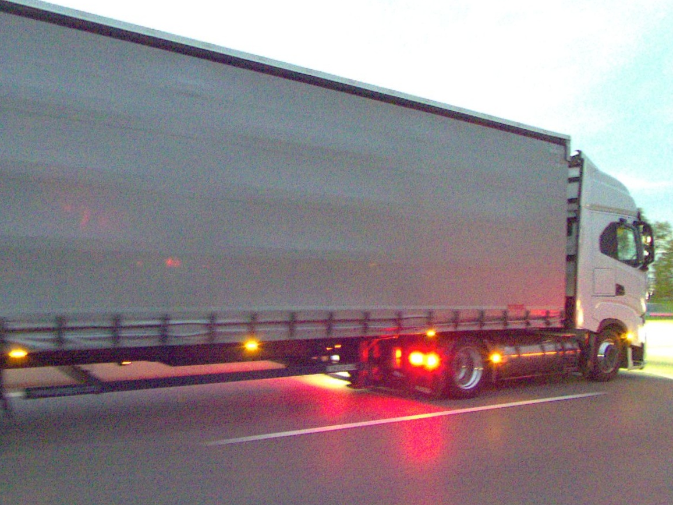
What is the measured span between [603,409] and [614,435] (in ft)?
5.17

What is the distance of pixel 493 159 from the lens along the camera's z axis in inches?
351

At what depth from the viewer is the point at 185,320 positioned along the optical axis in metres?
5.85

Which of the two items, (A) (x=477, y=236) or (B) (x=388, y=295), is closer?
(B) (x=388, y=295)

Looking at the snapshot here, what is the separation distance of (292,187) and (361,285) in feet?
4.97

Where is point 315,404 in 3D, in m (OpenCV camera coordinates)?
(-0.28, 1.94, 7.54)

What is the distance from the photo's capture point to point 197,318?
19.3ft

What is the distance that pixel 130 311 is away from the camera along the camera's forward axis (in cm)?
546

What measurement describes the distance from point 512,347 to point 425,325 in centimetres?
220

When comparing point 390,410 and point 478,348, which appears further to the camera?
point 478,348

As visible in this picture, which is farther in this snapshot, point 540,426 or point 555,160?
point 555,160

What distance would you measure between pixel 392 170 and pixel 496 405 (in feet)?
11.1

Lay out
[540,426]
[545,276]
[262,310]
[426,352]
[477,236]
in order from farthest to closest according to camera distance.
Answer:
1. [545,276]
2. [477,236]
3. [426,352]
4. [540,426]
5. [262,310]

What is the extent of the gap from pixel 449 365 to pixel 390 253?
1991mm

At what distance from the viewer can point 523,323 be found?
9273 millimetres

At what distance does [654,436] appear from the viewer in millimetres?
6604

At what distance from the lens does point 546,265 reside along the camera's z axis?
9.73 meters

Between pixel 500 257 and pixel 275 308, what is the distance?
395 cm

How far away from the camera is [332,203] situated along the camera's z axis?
23.1 feet

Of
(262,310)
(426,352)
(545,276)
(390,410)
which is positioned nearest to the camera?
(262,310)

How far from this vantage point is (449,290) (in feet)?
26.8

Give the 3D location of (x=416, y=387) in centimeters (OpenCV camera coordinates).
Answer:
(109, 180, 801)

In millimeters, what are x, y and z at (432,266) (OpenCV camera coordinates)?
(1303, 195, 8111)
